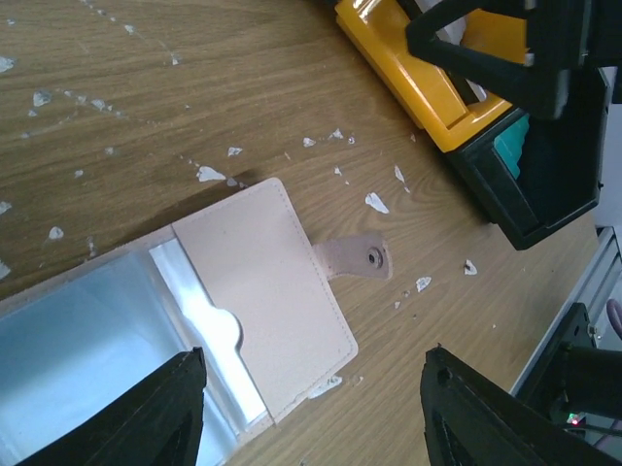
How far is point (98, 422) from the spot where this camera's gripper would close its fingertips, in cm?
4.9

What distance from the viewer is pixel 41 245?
5.41 inches

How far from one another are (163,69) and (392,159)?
157 mm

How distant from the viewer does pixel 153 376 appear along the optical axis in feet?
0.257

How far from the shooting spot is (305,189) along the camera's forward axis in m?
0.216

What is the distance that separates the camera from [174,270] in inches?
6.35

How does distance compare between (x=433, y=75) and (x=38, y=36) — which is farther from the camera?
(x=433, y=75)

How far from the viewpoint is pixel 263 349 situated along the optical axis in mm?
176

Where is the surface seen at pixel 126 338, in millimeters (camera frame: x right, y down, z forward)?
(-71, 39, 147)

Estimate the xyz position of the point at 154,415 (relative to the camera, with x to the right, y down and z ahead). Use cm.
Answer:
(-2.9, 3.3, 7.0)

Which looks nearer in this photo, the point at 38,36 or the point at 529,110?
the point at 38,36

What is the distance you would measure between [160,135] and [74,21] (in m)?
0.053

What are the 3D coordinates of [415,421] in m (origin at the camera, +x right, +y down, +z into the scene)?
(0.071, 0.124, 0.254)

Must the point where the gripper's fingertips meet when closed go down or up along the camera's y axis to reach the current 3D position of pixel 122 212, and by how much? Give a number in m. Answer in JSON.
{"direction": "up", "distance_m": 0.044}

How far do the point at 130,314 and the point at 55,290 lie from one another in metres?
0.027

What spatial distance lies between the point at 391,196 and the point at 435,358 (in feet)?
0.607

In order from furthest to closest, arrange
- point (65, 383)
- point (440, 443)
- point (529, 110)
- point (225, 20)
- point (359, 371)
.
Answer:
point (359, 371) > point (225, 20) > point (529, 110) > point (65, 383) > point (440, 443)

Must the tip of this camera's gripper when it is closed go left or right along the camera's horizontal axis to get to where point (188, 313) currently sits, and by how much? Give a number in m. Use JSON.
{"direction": "left", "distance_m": 0.052}

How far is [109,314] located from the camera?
142mm

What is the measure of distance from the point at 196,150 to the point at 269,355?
0.333 ft

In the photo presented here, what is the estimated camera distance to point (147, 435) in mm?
68

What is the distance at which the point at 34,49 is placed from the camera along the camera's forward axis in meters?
0.142

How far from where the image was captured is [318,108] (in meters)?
0.228

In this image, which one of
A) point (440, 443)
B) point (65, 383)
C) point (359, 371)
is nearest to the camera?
point (440, 443)

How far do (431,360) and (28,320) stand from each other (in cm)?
12.7

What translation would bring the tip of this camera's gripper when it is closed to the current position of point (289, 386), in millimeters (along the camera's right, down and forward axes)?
(-11, 38, 88)

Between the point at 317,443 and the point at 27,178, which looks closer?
the point at 27,178
